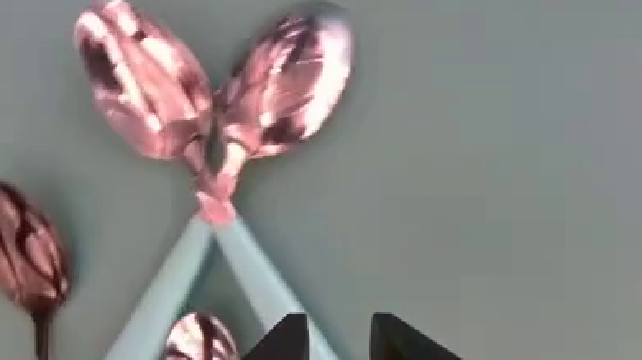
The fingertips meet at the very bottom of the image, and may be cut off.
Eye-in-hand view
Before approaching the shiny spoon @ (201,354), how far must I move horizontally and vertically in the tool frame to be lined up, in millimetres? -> 46 mm to the left, then 47 mm down.
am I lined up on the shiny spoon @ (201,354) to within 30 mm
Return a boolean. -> False
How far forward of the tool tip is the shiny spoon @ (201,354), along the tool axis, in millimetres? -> About 74 mm.
